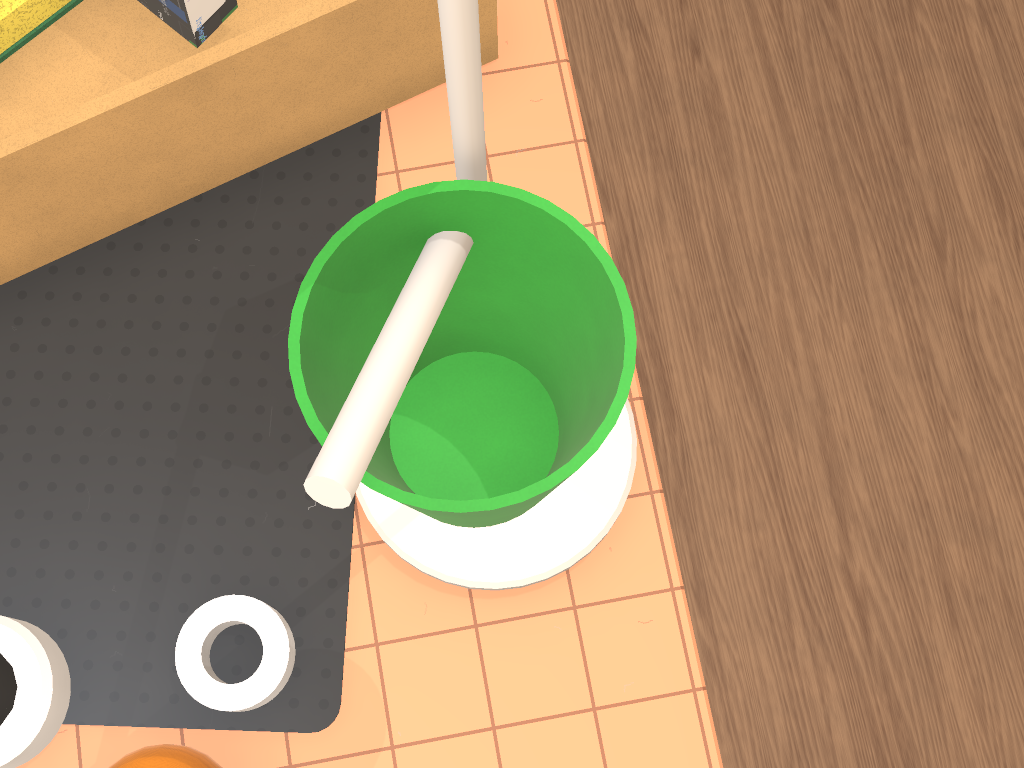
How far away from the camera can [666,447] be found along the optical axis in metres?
1.641

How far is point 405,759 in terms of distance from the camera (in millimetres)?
667

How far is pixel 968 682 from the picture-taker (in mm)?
1562

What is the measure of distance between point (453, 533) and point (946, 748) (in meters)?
1.084

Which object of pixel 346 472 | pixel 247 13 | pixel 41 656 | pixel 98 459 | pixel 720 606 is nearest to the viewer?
pixel 346 472

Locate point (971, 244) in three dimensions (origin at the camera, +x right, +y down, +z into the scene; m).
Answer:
(0.615, -0.187, 1.713)

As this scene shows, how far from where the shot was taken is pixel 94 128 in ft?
2.100

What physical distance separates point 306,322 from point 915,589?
140.2 centimetres

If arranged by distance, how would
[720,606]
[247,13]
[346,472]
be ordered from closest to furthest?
[346,472] → [247,13] → [720,606]

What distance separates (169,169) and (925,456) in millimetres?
1192

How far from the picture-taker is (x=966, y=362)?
167.0cm

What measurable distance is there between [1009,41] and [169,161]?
1.451 meters

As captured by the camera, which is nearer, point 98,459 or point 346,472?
point 346,472

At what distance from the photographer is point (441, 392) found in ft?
1.415

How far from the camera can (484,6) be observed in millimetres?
711

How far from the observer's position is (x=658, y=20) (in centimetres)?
180.4

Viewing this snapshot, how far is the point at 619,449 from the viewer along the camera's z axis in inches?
27.32

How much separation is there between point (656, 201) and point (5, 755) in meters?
1.261

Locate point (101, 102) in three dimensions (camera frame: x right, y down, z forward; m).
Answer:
(-0.203, -0.139, 0.633)

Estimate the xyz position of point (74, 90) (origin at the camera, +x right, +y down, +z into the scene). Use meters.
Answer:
(-0.261, -0.175, 0.764)

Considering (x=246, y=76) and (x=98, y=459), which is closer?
(x=246, y=76)

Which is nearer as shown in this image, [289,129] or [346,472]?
[346,472]

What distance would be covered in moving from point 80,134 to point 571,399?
0.356 meters
